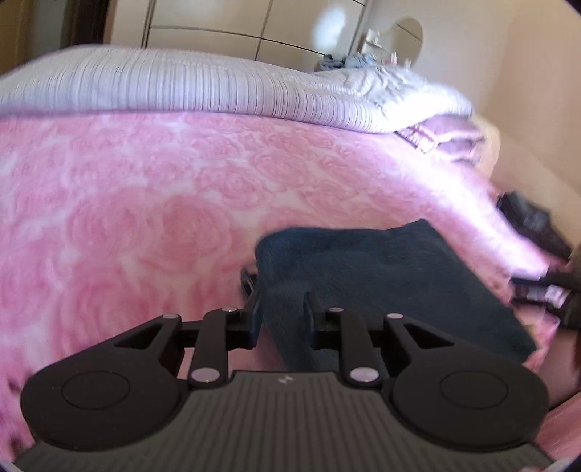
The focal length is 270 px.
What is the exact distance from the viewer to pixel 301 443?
0.040 metres

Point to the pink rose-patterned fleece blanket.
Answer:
(145, 218)

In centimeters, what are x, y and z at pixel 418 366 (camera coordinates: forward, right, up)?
(6.0, 3.4, -3.4)

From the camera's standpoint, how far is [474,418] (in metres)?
0.039

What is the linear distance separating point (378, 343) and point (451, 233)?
475 mm

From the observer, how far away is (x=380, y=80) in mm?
911

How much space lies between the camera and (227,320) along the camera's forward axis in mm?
96

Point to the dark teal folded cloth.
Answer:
(392, 276)

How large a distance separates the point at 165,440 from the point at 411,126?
105.1 cm

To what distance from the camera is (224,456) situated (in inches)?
1.43

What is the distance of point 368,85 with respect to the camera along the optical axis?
0.894m

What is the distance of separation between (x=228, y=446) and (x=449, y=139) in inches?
42.97

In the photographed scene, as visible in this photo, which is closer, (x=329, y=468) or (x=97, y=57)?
(x=329, y=468)

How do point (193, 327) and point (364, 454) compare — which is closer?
point (364, 454)

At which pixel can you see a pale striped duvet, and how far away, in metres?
[203, 87], 0.506 metres

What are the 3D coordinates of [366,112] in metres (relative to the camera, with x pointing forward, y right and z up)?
(0.739, 0.238, 0.389)

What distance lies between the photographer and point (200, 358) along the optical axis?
0.068 meters

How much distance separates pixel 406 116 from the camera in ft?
2.684

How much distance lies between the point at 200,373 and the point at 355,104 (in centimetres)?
82.2

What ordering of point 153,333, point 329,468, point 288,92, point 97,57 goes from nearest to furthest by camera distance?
point 329,468
point 153,333
point 97,57
point 288,92
